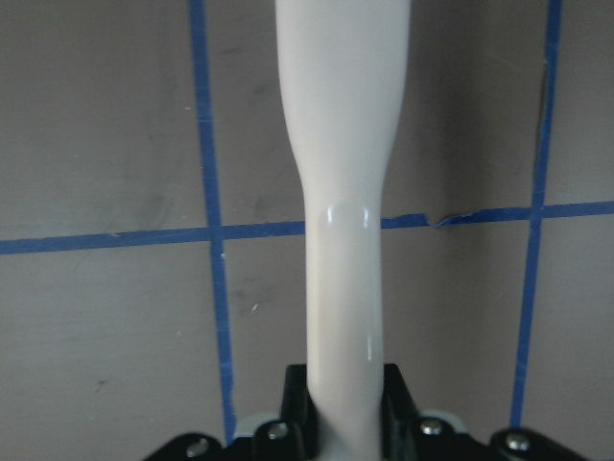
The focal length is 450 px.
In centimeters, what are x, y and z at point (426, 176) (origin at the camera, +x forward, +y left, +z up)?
(31.5, -8.4, 4.0)

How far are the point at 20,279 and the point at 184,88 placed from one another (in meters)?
0.17

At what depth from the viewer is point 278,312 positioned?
1.087 ft

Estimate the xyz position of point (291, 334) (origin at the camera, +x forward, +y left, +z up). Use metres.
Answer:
(0.337, 0.013, -0.077)

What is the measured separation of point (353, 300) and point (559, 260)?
0.27 m

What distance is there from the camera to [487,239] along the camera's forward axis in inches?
13.04

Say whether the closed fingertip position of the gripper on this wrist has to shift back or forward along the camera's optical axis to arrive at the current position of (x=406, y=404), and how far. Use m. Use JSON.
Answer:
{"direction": "back", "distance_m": 0.032}

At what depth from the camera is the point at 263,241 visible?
12.47 inches

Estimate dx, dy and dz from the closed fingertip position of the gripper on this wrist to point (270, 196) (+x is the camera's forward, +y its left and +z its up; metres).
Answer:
(0.149, 0.039, 0.083)

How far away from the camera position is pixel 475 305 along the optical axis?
1.129 feet

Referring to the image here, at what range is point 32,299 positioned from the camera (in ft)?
1.02

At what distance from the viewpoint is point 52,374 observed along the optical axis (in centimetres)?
32.8

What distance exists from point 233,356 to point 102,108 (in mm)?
197

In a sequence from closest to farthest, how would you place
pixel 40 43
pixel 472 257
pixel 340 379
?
pixel 340 379
pixel 40 43
pixel 472 257

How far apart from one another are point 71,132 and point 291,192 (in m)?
0.15

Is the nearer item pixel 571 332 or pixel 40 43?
pixel 40 43

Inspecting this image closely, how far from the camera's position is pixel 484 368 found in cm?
35.9

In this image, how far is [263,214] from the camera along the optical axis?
312 millimetres

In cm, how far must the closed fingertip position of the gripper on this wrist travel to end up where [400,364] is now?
20.6

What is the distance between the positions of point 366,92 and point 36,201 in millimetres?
256

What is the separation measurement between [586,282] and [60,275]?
0.39 metres

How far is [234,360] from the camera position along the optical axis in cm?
33.8

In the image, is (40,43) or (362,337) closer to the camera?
(362,337)

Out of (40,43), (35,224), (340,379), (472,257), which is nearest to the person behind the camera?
(340,379)

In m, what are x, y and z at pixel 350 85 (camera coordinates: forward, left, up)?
(0.135, -0.013, 0.044)

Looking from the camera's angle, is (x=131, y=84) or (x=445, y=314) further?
(x=445, y=314)

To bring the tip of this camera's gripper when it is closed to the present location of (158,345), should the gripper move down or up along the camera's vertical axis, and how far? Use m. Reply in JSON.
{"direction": "down", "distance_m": 0.026}
